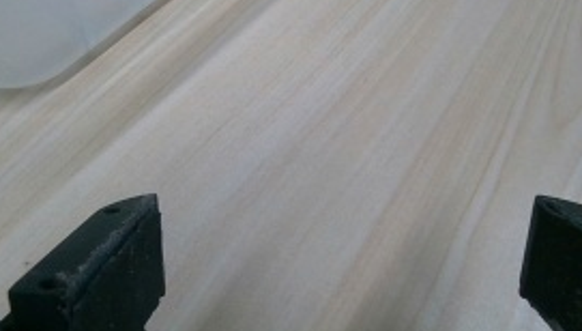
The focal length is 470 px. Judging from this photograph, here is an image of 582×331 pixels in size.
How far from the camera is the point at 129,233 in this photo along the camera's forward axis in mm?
79

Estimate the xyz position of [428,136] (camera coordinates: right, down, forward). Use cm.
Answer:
(4.7, -1.0, 15.8)

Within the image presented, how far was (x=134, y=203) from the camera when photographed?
88 mm

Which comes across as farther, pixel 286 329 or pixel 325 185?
pixel 325 185

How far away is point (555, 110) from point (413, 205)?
7.0cm

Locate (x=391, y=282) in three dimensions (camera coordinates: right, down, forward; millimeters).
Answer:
(29, 34, 131)

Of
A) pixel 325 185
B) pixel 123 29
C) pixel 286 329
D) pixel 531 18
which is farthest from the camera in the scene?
pixel 531 18

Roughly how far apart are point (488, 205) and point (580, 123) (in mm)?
54

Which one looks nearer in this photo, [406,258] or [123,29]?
[406,258]

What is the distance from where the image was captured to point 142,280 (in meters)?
0.08

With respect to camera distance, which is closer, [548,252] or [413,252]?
[548,252]

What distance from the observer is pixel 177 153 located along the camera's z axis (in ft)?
0.48

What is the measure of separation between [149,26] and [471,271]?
0.454ft

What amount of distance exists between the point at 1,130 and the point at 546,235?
154 mm

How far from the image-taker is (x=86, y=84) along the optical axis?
15.8cm

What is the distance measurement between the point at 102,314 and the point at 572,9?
21.3cm

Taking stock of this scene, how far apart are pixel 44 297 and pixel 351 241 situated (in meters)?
0.09

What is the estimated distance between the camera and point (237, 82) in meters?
0.16

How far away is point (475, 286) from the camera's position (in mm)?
132

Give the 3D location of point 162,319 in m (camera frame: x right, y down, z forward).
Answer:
(-0.034, 0.041, 0.122)

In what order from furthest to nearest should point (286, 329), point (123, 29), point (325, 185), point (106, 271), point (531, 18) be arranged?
point (531, 18), point (123, 29), point (325, 185), point (286, 329), point (106, 271)

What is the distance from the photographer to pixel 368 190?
14.5cm

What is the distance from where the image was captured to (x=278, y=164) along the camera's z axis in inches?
5.83
